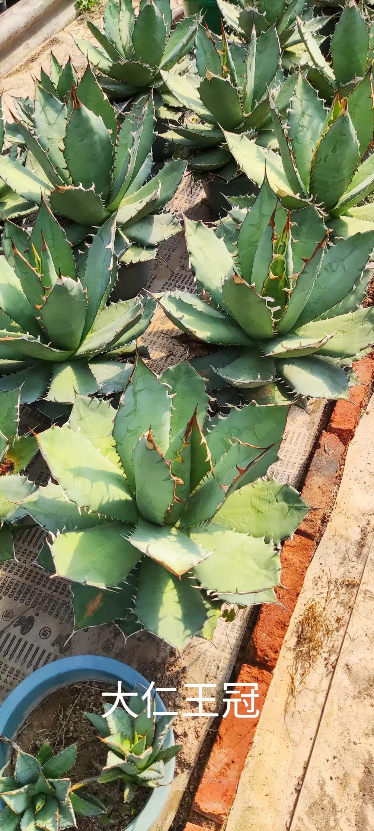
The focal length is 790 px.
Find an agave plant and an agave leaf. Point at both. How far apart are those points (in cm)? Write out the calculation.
Agave plant: at (162, 505), depth ≈ 97.6 cm
Agave leaf: at (141, 414), depth ≈ 103.0 cm
Gap across the image ≈ 11.6 cm
Depth gap = 103.0 - 97.6 = 5.4 cm
Straight-line distance = sqrt(gap across the image^2 + depth gap^2) = sqrt(11.6^2 + 5.4^2) = 12.8 cm
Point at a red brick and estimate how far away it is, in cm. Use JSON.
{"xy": [230, 754], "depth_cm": 111.4}
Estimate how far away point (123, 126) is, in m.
1.472
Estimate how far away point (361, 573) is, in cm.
137.8
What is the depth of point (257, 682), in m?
1.177
